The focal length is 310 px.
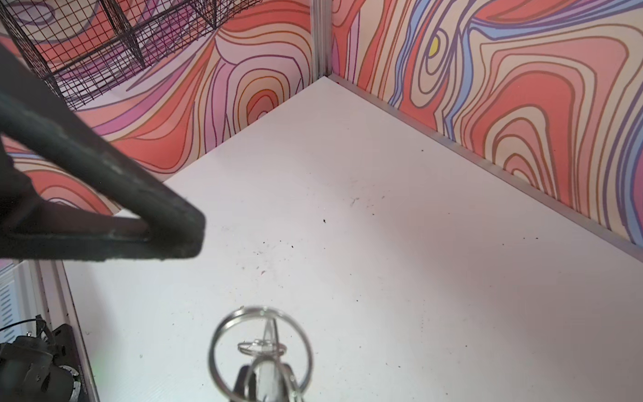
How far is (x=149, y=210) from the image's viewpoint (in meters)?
0.069

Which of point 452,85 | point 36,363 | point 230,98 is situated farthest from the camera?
point 230,98

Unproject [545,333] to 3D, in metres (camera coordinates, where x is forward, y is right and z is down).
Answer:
(0.457, 0.276, 0.158)

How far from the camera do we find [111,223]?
78 millimetres

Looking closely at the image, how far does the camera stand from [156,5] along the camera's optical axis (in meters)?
0.482

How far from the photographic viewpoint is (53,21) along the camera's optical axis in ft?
1.251

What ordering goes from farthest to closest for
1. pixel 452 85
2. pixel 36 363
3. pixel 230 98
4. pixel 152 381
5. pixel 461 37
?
pixel 230 98 > pixel 452 85 > pixel 461 37 > pixel 152 381 > pixel 36 363

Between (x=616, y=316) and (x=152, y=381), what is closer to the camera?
(x=152, y=381)

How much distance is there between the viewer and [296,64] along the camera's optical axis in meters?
0.776

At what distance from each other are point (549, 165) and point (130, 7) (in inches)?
28.00

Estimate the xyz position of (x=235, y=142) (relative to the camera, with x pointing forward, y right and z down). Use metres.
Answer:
(0.677, -0.198, -0.124)

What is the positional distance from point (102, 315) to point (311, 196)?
16.22 inches

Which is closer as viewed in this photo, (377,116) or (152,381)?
(152,381)

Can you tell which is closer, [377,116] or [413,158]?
[413,158]

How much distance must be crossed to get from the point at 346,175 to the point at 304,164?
8.7cm

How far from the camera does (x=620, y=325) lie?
18.34 inches

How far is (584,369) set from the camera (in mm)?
435

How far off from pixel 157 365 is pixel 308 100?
0.601 m

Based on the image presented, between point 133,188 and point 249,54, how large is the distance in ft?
2.248

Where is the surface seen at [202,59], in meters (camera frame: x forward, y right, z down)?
(0.596, -0.242, -0.270)

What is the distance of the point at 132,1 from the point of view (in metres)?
0.451

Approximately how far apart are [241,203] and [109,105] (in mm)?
300

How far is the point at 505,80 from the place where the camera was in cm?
55.7
